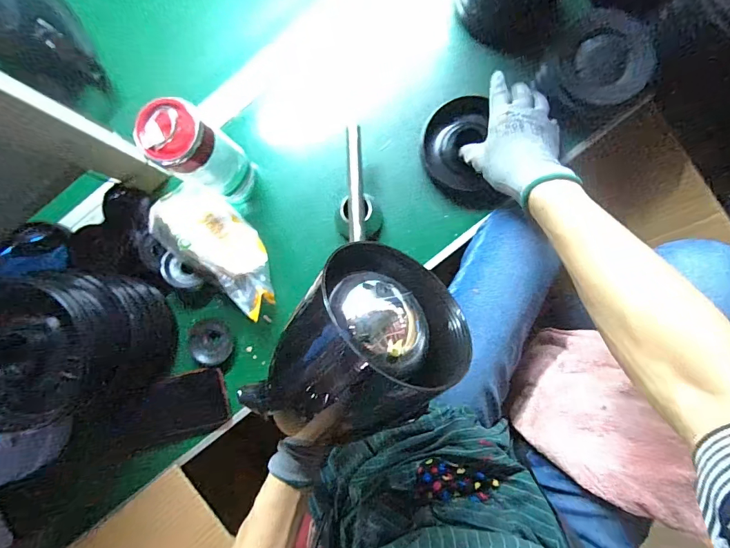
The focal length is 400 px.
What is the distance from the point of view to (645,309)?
0.301 meters

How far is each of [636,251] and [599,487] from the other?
10.38 inches

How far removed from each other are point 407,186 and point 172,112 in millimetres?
289

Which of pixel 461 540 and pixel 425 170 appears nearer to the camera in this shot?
pixel 461 540

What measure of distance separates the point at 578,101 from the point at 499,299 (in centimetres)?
26.0

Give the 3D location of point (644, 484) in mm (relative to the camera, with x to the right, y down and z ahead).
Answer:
(282, 213, 408)

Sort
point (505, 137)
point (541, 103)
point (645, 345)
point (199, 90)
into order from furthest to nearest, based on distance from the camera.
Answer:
1. point (199, 90)
2. point (541, 103)
3. point (505, 137)
4. point (645, 345)

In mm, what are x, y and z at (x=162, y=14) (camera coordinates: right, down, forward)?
(-310, -397, 616)

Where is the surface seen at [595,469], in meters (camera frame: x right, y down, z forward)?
(0.246, 0.209, 0.431)

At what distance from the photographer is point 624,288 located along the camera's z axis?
1.020 ft

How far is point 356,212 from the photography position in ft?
1.578

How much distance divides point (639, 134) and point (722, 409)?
0.480 metres

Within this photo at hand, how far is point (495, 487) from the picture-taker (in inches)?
16.81

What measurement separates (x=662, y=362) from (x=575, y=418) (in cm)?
20.0

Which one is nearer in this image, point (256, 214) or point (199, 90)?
point (256, 214)

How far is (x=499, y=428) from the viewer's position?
49.8 centimetres

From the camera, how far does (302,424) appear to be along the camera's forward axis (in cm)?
37.3

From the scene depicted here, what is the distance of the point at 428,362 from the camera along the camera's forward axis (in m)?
0.322

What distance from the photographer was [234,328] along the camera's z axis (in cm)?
53.8

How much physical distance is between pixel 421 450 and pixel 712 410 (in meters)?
0.265

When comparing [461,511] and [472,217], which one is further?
[472,217]

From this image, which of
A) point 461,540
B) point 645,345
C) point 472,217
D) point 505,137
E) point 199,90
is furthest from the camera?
point 199,90

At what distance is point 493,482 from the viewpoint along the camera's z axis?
42.8cm
